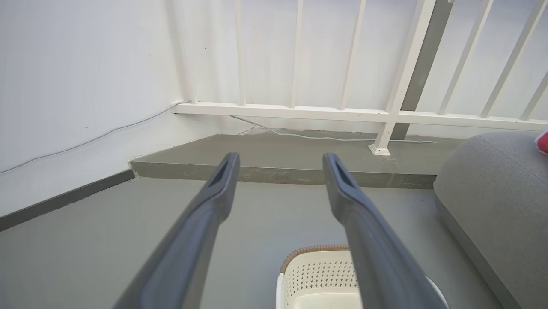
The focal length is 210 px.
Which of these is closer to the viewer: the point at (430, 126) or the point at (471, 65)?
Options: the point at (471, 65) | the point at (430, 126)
the point at (471, 65)
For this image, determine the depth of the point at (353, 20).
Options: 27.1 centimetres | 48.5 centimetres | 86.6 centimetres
86.6 centimetres
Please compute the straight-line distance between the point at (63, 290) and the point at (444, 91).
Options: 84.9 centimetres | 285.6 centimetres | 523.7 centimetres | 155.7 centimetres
155.7 centimetres
